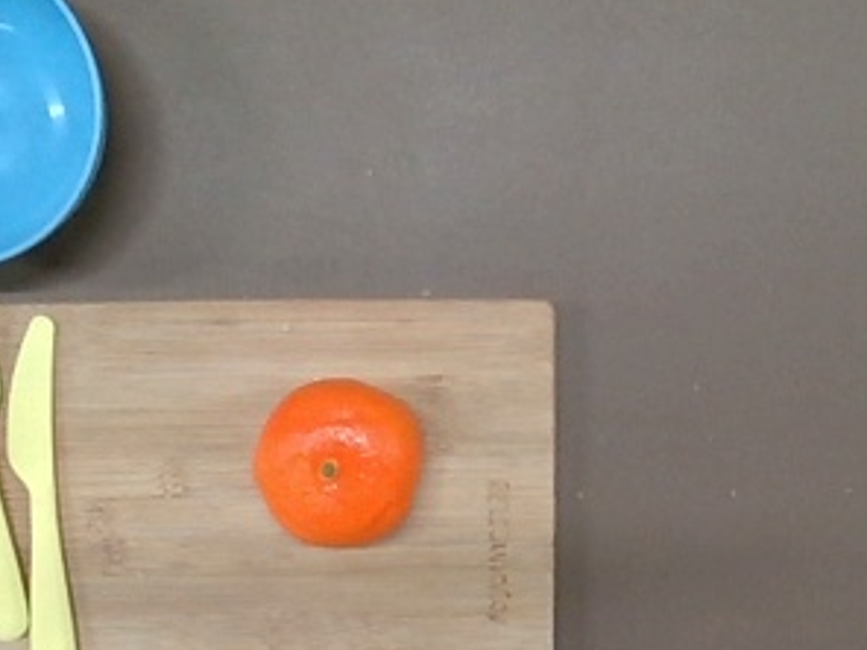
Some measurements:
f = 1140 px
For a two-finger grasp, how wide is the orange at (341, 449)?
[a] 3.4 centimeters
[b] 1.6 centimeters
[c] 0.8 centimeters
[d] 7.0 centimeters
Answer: d
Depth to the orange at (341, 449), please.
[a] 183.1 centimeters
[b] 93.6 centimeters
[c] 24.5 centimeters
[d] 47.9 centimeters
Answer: d
